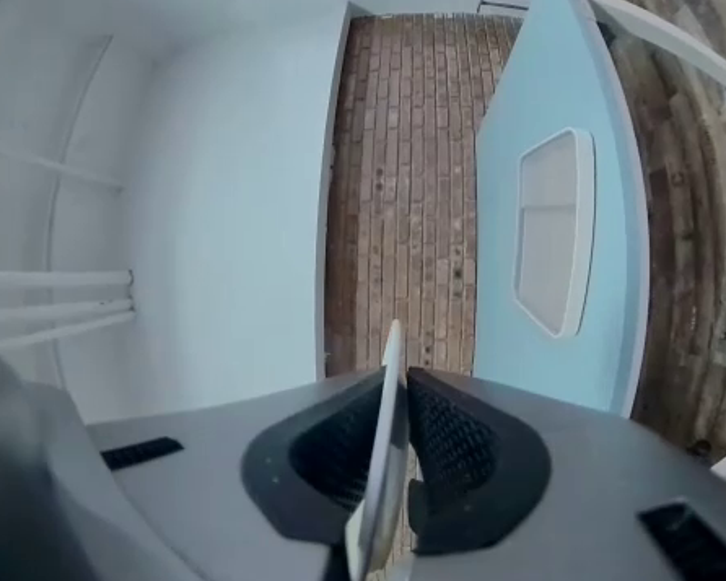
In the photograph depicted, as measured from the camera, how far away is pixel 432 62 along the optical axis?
3.073ft

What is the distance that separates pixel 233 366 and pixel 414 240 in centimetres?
111.0

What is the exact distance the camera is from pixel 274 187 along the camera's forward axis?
3.484ft

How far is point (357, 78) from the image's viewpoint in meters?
1.05

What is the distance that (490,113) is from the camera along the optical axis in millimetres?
669

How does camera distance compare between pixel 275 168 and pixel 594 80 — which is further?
pixel 275 168

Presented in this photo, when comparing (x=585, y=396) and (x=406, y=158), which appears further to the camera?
(x=406, y=158)

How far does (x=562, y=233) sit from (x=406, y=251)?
2.595ft

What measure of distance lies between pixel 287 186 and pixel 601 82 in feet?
3.68

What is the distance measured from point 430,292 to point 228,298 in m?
0.98

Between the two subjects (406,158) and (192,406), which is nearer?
(406,158)

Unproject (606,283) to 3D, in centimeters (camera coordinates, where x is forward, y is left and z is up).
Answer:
(23.3, -31.9, -0.2)

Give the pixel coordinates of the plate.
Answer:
(380, 497)

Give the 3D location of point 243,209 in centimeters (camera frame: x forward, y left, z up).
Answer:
(111.4, 58.9, 37.8)

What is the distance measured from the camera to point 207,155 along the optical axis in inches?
45.36

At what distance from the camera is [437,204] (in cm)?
102.5

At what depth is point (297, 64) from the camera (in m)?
0.97

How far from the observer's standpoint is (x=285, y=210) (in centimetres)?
105.8
